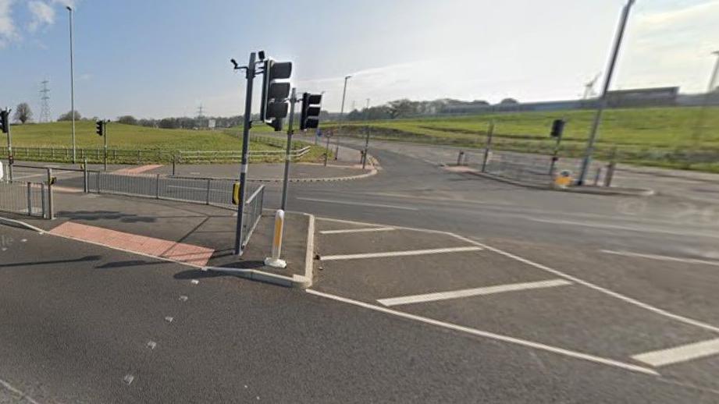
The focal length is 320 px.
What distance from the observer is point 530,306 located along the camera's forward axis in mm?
5363

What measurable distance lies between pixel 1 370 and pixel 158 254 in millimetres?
3292

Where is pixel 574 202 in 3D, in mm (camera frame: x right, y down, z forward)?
(10526, 19, 15836)

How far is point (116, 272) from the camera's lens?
18.6 ft

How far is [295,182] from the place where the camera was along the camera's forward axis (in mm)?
19406

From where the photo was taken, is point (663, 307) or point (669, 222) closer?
point (663, 307)

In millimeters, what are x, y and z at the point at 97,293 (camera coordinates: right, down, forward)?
(-3982, 1397, 4918)

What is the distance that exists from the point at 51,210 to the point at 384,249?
8.67 meters

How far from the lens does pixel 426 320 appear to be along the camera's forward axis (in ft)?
15.7

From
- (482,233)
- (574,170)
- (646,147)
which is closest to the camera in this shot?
(482,233)

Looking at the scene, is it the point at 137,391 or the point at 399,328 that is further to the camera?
the point at 399,328

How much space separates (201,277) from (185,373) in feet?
8.23

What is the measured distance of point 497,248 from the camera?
8.28 metres

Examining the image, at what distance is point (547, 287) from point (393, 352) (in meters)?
3.84

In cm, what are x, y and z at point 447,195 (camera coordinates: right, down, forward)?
(461, -35, 1689)

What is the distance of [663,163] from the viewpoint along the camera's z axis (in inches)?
1373

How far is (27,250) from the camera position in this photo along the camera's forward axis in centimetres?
643

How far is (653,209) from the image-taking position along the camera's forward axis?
48.6 ft

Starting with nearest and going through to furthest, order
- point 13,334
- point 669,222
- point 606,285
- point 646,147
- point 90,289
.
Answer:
point 13,334 < point 90,289 < point 606,285 < point 669,222 < point 646,147

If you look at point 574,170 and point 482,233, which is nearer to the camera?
point 482,233

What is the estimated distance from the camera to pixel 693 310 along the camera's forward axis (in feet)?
18.1

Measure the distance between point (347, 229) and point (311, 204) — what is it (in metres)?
3.92

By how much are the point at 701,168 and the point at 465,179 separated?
89.7 feet
